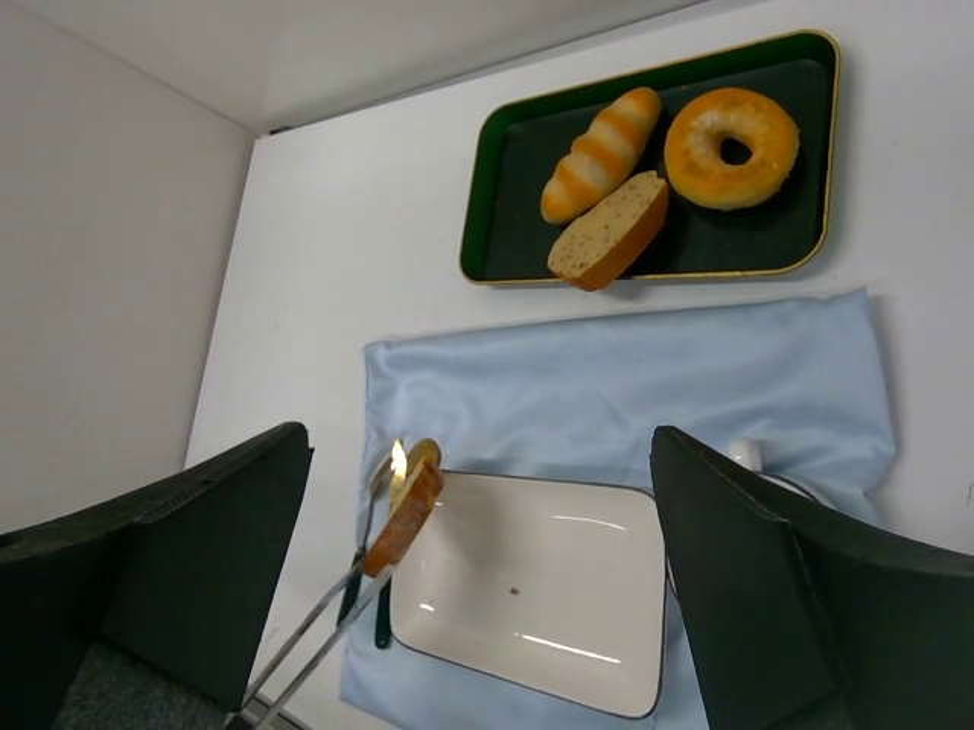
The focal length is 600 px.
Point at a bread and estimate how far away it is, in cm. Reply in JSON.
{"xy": [606, 239], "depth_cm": 44.9}
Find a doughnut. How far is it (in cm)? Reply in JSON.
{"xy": [741, 114], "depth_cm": 41.7}
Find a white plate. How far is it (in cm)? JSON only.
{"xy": [528, 584], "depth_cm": 47.6}
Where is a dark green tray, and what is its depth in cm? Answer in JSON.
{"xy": [772, 236], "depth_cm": 42.2}
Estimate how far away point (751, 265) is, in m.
0.43
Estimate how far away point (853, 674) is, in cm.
6.2
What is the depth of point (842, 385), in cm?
37.3
